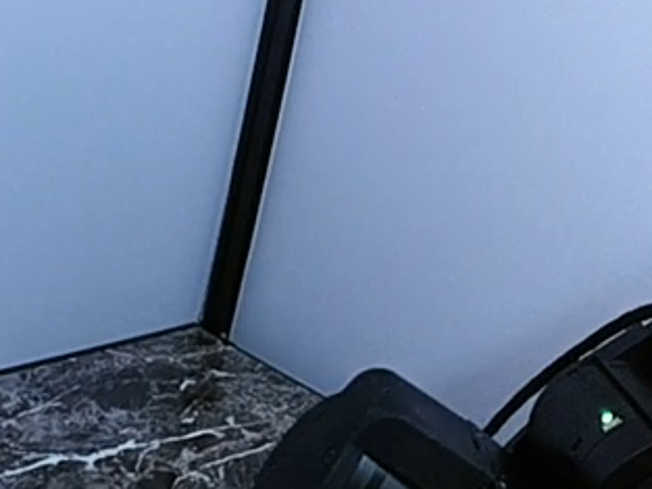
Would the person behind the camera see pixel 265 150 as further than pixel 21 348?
Yes

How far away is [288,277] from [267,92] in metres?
0.222

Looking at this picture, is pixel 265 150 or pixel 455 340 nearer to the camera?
pixel 455 340

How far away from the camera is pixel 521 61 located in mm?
674

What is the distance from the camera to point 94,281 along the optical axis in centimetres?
72.5

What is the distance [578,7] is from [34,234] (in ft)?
1.850

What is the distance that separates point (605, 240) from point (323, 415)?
1.570 feet

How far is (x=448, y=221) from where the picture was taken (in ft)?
2.417

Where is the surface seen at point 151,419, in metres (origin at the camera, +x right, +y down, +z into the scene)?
(-0.154, 0.157, 0.613)

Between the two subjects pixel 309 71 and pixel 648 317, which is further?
pixel 309 71

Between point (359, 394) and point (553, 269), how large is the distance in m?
0.483

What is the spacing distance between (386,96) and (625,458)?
23.46 inches

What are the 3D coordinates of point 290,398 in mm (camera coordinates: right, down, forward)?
(-34, 157, 722)

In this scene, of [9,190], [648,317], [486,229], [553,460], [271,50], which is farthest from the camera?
[271,50]

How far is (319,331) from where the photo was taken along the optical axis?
2.754 feet

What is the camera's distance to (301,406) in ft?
2.332

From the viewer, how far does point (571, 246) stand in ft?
2.177

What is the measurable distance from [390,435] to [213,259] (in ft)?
2.220

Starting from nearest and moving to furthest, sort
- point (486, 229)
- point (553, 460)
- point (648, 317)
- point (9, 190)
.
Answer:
1. point (553, 460)
2. point (648, 317)
3. point (9, 190)
4. point (486, 229)

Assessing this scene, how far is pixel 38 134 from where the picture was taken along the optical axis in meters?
0.605

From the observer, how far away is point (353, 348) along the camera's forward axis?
0.817 m

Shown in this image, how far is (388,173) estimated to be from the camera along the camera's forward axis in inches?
30.32

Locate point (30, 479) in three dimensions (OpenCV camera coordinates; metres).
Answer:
(-0.218, 0.179, 0.484)
